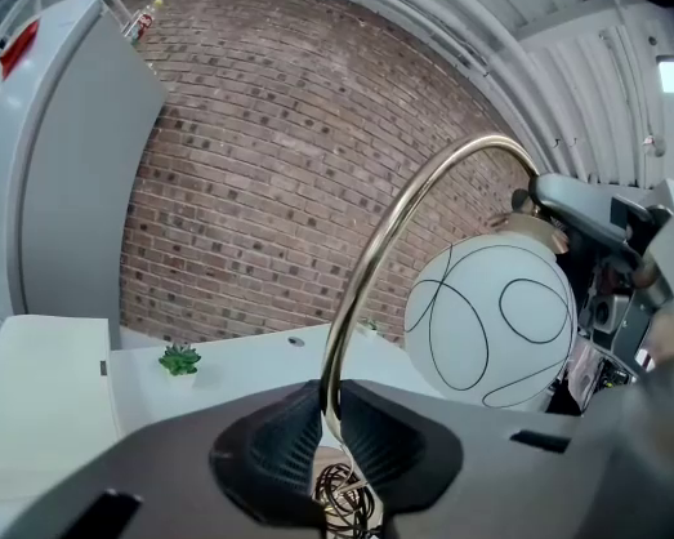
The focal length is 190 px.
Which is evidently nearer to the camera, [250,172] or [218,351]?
[218,351]

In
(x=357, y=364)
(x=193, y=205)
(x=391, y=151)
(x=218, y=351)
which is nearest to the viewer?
(x=218, y=351)

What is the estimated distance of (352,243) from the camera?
0.964m

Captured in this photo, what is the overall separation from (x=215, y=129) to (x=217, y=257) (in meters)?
0.567

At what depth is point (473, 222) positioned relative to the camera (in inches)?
46.34

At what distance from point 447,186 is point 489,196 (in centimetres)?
44.2

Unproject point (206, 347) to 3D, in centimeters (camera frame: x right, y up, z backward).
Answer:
(-33.7, -19.8, -41.9)

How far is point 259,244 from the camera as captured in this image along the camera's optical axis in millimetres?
836

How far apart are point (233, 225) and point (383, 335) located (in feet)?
3.414

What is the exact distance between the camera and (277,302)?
92.3 centimetres

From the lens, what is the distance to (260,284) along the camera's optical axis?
88.0cm

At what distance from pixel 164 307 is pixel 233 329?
14.84 inches

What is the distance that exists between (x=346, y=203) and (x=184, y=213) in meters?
0.731

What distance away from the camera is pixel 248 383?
1.206 feet

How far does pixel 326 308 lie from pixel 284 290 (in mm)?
246

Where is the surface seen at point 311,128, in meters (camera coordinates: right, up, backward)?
(-0.110, 0.640, -0.781)

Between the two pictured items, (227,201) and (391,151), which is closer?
(227,201)

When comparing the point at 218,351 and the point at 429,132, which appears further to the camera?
the point at 429,132

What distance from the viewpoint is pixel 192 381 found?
0.283m

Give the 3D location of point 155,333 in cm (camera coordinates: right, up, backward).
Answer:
(-96.3, -32.1, -75.9)

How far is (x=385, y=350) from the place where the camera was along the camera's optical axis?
82.1 centimetres

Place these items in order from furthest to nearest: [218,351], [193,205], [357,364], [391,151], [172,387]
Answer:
[391,151] > [193,205] > [357,364] > [218,351] > [172,387]

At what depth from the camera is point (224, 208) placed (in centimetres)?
75.5
